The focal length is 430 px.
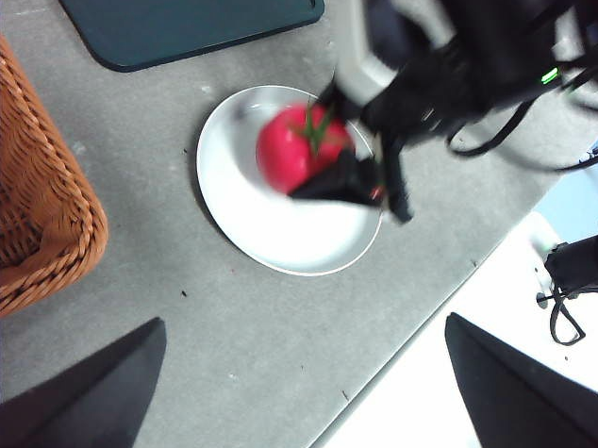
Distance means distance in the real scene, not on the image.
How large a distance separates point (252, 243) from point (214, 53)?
19.5cm

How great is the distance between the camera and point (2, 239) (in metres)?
0.290

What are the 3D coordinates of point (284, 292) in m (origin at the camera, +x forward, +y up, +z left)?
(0.371, -0.060, 0.013)

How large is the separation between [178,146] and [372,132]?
0.549ft

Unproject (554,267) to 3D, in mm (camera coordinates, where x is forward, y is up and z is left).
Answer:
(539, -55, -323)

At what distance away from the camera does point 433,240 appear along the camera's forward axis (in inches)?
18.33

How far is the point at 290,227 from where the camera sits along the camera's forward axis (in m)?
0.390

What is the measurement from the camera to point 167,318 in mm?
324

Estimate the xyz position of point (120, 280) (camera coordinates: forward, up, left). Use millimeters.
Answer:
(318, -42, 131)

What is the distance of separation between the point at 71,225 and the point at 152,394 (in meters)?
0.186

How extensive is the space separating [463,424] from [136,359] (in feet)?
1.287

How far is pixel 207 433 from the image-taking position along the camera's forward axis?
1.019ft

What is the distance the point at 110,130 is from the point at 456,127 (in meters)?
0.266

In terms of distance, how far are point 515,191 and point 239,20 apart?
398 millimetres

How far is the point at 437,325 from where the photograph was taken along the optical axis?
43.1 centimetres

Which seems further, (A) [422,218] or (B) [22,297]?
(A) [422,218]

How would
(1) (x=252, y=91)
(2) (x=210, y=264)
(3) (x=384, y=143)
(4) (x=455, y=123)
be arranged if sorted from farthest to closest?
(1) (x=252, y=91), (2) (x=210, y=264), (3) (x=384, y=143), (4) (x=455, y=123)

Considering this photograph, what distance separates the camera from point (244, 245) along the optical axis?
1.191 feet

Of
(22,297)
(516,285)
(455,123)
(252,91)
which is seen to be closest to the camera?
(22,297)

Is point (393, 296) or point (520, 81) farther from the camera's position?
point (393, 296)

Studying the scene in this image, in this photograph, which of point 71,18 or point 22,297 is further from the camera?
point 71,18

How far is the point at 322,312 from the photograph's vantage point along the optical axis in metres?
0.380

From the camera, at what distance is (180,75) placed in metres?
0.395
